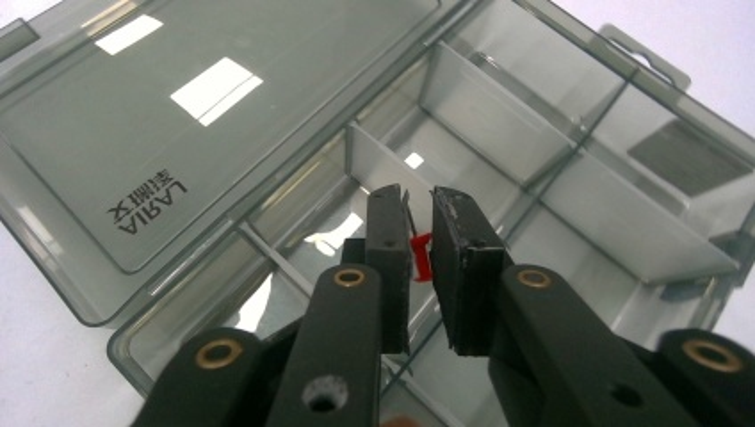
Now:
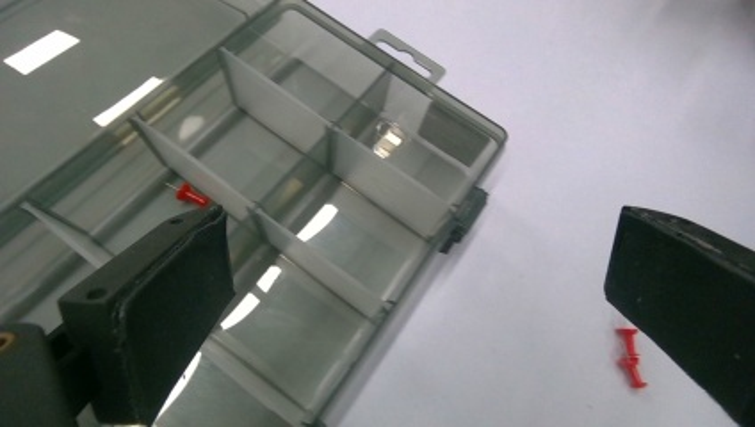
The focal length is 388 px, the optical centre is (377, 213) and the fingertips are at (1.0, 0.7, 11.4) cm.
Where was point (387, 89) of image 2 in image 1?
[614, 102]
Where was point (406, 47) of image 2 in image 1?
[642, 48]
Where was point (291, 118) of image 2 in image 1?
[496, 124]
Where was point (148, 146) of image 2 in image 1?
[345, 151]
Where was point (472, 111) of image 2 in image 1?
[738, 134]
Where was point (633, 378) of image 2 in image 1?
out of view
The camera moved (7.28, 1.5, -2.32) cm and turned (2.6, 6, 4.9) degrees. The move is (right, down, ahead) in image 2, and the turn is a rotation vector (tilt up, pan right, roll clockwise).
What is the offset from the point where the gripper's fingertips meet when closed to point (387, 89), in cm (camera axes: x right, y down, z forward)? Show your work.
Match in image 1: (614, 102)
Lens distortion: small
With the camera's turn undone = (614, 102) rotated by (-2.6, -6, -4.9) degrees = (550, 109)
Parallax in x = 550 − 387 = 163 px
Pixels from centre = 550 − 377 = 173 px
Depth = (focal length × move right − pixels from centre × move ahead) ÷ parallax = (388 × 7.28 − 173 × (-2.32)) ÷ 163 = (2824.64 − (-401.36)) ÷ 163 = 3226 ÷ 163 = 19.8 cm
Right of the camera = (x − centre x) × depth ÷ focal length = (387 − 377) × 19.8 ÷ 388 = 0.5 cm
Down from the camera = (y − centre y) × depth ÷ focal length = (89 − 213) × 19.8 ÷ 388 = -6.3 cm
Offset = (right, down, depth) − fingertips = (0.5, -6.3, 19.8) − (1.0, 0.7, 11.4) = (-0.5, -7.0, 8.4) cm
Between the fingers? no
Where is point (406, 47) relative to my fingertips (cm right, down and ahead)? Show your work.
Match in image 1: (642, 48)
Lens distortion: small
With the camera's turn undone = (642, 48) rotated by (-2.6, -6, -4.9) degrees = (569, 59)
Parallax in x = 569 − 406 = 163 px
Pixels from centre = 569 − 377 = 192 px
Depth = (focal length × move right − pixels from centre × move ahead) ÷ parallax = (388 × 7.28 − 192 × (-2.32)) ÷ 163 = (2824.64 − (-445.44)) ÷ 163 = 3270.08 ÷ 163 = 20.1 cm
Right of the camera = (x − centre x) × depth ÷ focal length = (406 − 377) × 20.1 ÷ 388 = 1.5 cm
Down from the camera = (y − centre y) × depth ÷ focal length = (47 − 213) × 20.1 ÷ 388 = -8.6 cm
Offset = (right, down, depth) − fingertips = (1.5, -8.6, 20.1) − (1.0, 0.7, 11.4) = (0.5, -9.3, 8.7) cm
Between the fingers? no
